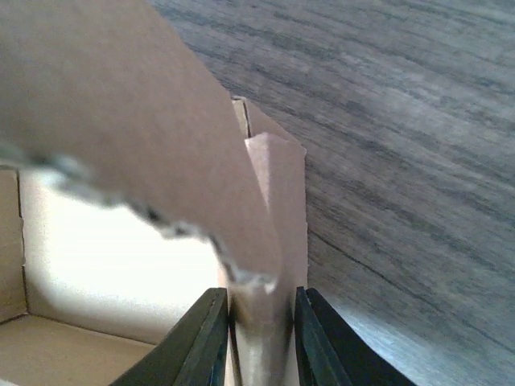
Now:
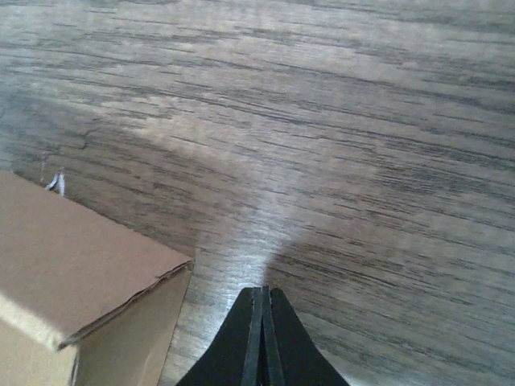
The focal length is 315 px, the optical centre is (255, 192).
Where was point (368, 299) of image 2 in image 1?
[468, 39]
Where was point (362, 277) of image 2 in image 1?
[468, 15]
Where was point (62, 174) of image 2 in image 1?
out of view
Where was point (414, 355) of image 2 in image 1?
[500, 97]
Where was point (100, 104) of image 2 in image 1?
out of view
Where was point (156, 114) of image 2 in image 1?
out of view
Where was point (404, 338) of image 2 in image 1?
[494, 79]
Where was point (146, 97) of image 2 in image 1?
out of view
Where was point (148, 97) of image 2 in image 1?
out of view
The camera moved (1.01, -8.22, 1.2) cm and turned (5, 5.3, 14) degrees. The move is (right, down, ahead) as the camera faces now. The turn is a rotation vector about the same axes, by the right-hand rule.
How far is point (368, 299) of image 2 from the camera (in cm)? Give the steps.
Same point in image 1: (468, 39)
Lens distortion: small
With the camera's turn undone = (468, 39) rotated by (-5, -5.3, -14) degrees = (385, 39)
Parallax in y = 39 - 299 = -260 px
Pixels from centre = 39 - 192 = -153 px
Depth = (focal length × move down - pixels from centre × move ahead) / parallax = (315 × (-8.22) - (-153) × 1.2) / (-260) = (-2589.3 - (-183.6)) / (-260) = -2405.7 / (-260) = 9.3 cm
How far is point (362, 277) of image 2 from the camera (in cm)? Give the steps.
Same point in image 1: (468, 15)
Lens distortion: small
With the camera's turn undone = (468, 15) rotated by (-5, -5.3, -14) degrees = (379, 19)
Parallax in y = 19 - 277 = -258 px
Pixels from centre = 19 - 192 = -173 px
Depth = (focal length × move down - pixels from centre × move ahead) / parallax = (315 × (-8.22) - (-173) × 1.2) / (-258) = (-2589.3 - (-207.6)) / (-258) = -2381.7 / (-258) = 9.2 cm
